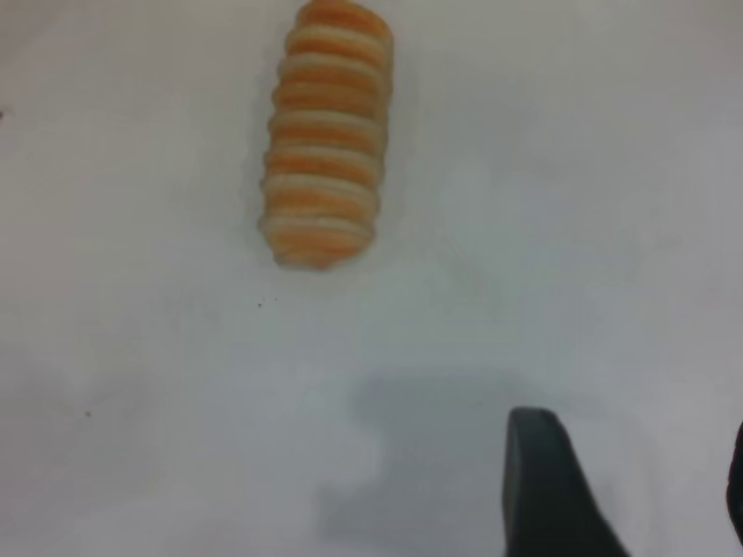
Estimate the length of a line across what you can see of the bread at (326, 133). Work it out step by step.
True size ≈ 6.4 cm
Opposite edges: (268, 128), (387, 140)
Apparent size = √((387 − 268)² + (140 − 128)²) = 120 px
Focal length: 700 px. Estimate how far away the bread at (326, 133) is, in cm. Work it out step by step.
Depth = focal length × true size / apparent size = 700 × 6.4 / 120 = 37.3 cm
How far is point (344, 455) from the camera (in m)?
0.376
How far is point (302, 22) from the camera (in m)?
0.380
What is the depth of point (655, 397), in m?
0.394
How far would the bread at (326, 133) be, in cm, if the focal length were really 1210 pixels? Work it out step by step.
Depth = focal length × true size / apparent size = 1210 × 6.4 / 120 = 64.5 cm
